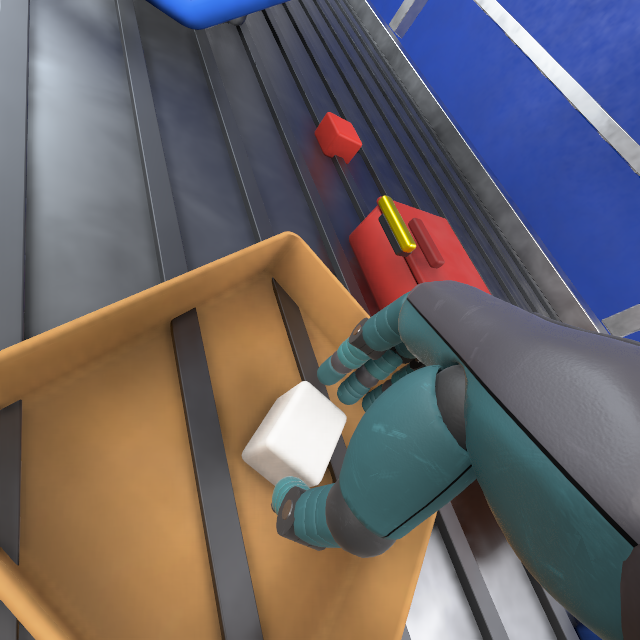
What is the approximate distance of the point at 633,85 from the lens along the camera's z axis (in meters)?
1.55

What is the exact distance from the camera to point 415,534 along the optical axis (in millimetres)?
171

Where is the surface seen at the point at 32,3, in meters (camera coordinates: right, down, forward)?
(-0.230, -0.253, 0.266)

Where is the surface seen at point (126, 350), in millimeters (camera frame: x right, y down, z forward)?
(-100, 16, 172)

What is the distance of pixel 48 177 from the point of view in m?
0.20

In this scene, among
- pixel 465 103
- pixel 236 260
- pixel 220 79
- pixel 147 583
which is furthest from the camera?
pixel 465 103

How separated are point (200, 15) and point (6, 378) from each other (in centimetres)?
36.8

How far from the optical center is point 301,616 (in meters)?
0.16

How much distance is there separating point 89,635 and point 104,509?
0.129ft

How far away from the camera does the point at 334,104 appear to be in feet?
1.81

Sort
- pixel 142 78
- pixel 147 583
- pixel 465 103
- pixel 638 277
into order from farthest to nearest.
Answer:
pixel 465 103, pixel 638 277, pixel 142 78, pixel 147 583

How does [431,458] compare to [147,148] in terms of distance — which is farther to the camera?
[147,148]

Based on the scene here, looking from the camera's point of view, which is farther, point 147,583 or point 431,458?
point 147,583

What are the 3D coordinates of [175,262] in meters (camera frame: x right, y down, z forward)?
(-0.092, -0.037, 0.212)

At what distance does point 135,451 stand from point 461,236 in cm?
56.3

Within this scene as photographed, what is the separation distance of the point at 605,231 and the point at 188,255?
2084 millimetres

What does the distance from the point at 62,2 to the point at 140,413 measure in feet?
1.21

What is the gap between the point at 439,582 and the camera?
0.21 m

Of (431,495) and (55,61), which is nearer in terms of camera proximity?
(431,495)

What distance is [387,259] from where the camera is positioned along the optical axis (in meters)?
0.32

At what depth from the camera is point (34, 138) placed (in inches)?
8.17

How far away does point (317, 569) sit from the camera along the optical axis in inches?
6.81

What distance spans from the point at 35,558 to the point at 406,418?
14.4cm
